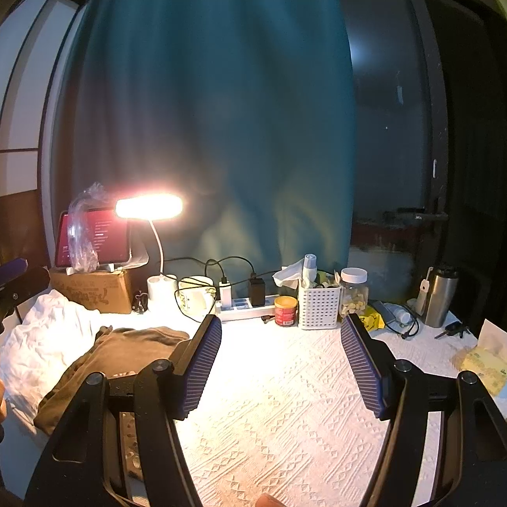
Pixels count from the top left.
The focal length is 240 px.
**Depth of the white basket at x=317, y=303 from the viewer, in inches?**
Around 22.0 inches

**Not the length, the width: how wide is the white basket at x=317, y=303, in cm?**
Around 9.5 centimeters

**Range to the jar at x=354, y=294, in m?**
Around 0.558 meters

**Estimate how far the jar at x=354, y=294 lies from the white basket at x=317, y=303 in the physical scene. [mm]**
Around 92 millimeters

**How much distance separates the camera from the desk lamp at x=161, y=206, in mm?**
Around 498 millimeters

